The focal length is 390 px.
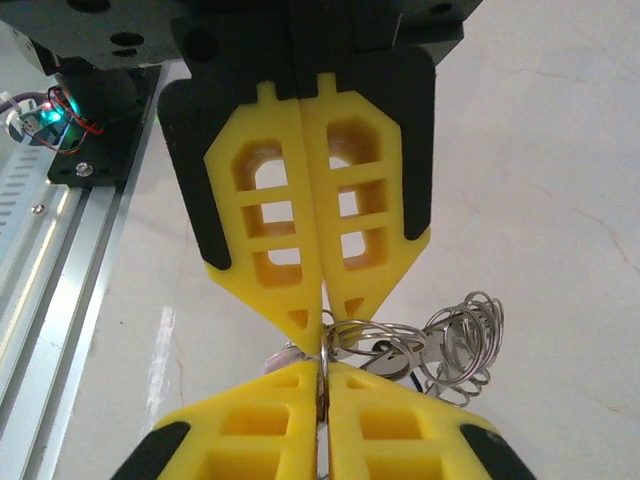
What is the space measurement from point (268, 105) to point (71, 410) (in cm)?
26.6

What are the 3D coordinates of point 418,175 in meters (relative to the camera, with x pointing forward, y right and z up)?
(0.085, 0.022, 0.014)

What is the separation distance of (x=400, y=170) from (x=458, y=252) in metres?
0.253

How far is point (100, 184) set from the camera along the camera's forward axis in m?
0.353

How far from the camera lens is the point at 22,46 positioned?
1.075 ft

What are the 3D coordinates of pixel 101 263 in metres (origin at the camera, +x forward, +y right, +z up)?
(0.312, -0.173, -0.019)

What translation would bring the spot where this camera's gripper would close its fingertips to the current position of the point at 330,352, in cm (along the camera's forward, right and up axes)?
(0.5, 0.2, 0.5)

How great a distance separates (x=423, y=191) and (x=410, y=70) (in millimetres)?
25

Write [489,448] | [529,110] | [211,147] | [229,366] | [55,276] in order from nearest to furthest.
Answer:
[489,448]
[211,147]
[229,366]
[55,276]
[529,110]

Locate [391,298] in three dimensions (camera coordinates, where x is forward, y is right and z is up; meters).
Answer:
(0.294, 0.055, -0.044)

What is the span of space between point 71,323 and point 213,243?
257mm

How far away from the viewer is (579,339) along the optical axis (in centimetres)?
27.6

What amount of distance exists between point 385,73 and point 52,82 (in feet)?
1.655

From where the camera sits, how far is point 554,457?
0.235 meters

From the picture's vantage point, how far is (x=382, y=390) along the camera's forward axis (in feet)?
0.247

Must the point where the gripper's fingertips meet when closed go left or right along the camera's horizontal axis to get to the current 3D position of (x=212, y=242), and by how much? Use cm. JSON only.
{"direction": "left", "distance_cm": 2.5}

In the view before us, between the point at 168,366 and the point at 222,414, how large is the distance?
0.223 m

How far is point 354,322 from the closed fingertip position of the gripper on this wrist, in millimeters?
16

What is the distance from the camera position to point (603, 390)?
25.6cm

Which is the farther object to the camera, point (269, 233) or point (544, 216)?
point (544, 216)

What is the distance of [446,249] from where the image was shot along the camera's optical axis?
0.318m

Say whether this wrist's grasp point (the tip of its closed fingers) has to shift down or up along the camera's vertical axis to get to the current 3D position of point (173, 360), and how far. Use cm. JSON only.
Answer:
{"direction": "down", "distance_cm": 4.9}

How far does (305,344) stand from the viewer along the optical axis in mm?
100

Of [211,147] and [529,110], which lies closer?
[211,147]

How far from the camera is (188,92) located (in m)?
0.075

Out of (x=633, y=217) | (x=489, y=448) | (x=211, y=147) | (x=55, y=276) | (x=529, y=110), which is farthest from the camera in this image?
(x=529, y=110)

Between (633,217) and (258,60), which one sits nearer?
(258,60)
